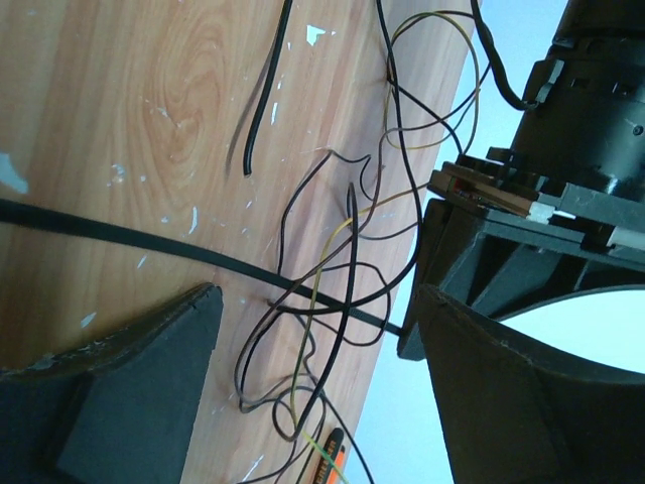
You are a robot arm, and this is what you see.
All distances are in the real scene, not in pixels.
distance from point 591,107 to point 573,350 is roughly twenty inches
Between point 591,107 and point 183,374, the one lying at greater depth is point 591,107.
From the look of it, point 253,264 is seven inches from the camera.
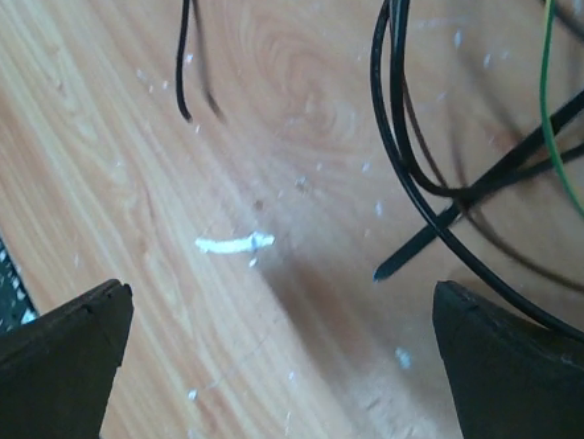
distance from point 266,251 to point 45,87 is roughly six inches
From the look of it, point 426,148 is six inches from the camera.
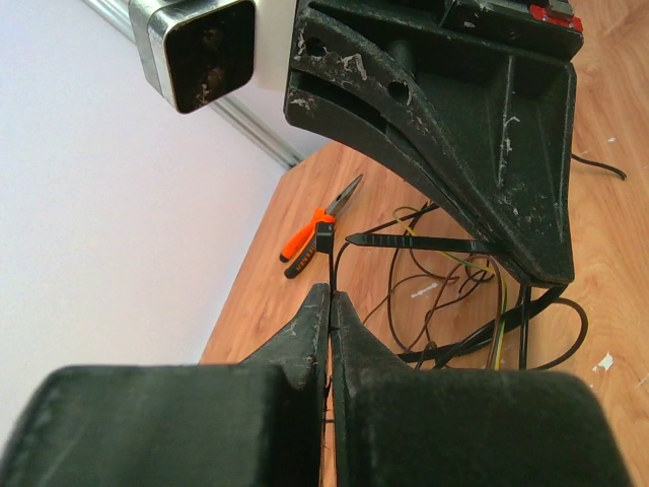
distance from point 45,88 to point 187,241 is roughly twelve inches
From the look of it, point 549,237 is five inches from the camera.
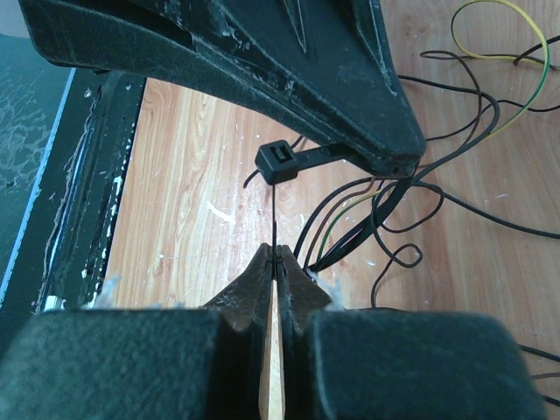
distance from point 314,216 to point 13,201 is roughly fourteen inches
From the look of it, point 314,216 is ten inches from the camera.
